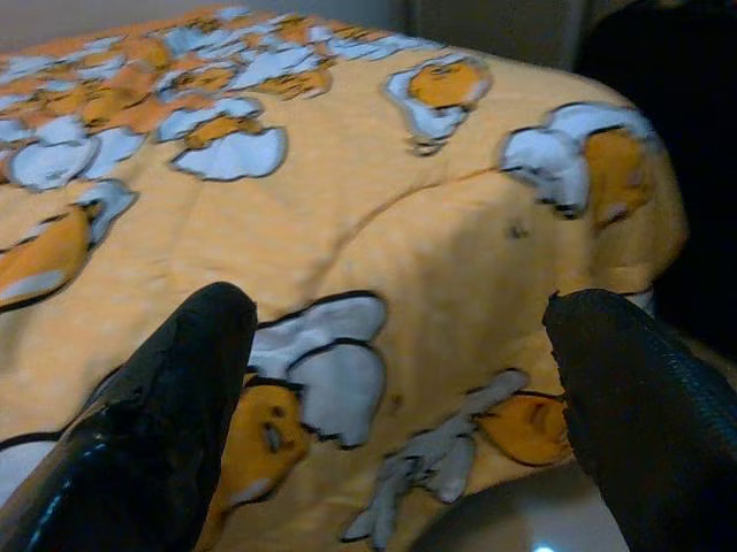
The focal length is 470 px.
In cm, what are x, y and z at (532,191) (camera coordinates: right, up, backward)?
(16.4, 8.0, -46.0)

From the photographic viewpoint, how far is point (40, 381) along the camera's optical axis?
0.977ft

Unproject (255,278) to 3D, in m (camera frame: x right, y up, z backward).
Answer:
(-0.090, -0.006, -0.373)

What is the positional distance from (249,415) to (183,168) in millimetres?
287

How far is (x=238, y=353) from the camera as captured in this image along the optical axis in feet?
0.301

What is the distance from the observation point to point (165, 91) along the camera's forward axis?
71.9 centimetres

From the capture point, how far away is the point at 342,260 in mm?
389

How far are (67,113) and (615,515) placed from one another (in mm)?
851

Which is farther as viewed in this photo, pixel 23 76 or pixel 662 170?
pixel 23 76

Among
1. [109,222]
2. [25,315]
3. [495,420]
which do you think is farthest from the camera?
[495,420]

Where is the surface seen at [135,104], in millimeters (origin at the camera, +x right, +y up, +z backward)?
(-336, 244, -670)

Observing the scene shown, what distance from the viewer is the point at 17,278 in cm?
34.3

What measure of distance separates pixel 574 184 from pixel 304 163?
28.2 centimetres

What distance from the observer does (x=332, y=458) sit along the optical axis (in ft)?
1.293

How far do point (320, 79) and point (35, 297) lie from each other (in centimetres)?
46.7

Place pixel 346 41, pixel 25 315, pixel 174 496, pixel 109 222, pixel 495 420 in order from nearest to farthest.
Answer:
pixel 174 496 → pixel 25 315 → pixel 109 222 → pixel 495 420 → pixel 346 41

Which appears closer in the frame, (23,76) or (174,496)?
(174,496)

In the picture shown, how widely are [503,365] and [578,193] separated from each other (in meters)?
0.202

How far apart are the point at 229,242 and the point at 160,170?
0.160 m

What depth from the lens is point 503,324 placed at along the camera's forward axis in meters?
0.471

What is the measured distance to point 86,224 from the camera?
40.8 cm

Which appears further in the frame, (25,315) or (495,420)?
(495,420)

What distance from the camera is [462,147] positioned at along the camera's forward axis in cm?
48.6
